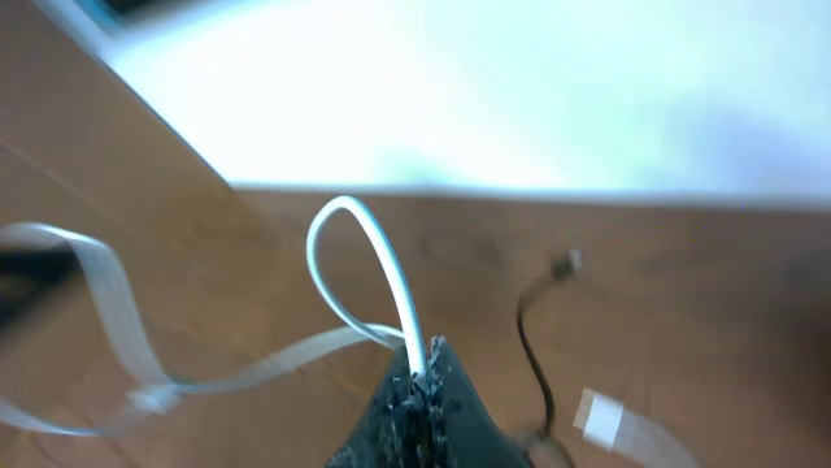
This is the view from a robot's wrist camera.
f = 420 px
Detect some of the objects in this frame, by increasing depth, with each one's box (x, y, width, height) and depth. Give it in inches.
1. white plastic connector: [574, 389, 49, 62], 16.0 in
2. white plastic connector: [129, 385, 51, 28], 26.5 in

